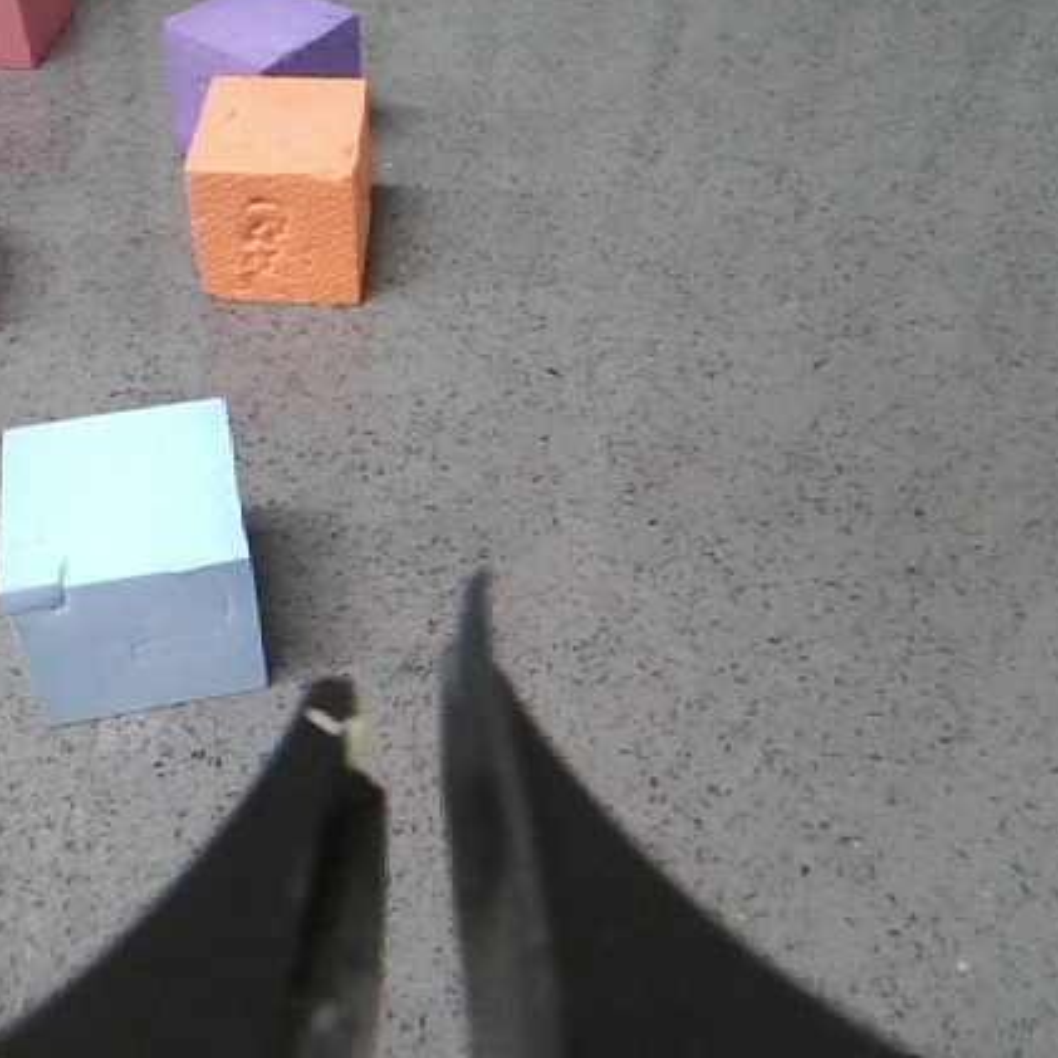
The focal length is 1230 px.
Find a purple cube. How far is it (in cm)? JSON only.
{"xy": [260, 26], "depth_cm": 49.9}
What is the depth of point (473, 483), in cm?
40.3
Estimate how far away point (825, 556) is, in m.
0.379
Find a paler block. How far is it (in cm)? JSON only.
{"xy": [126, 591], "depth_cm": 30.8}
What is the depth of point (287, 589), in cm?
37.4
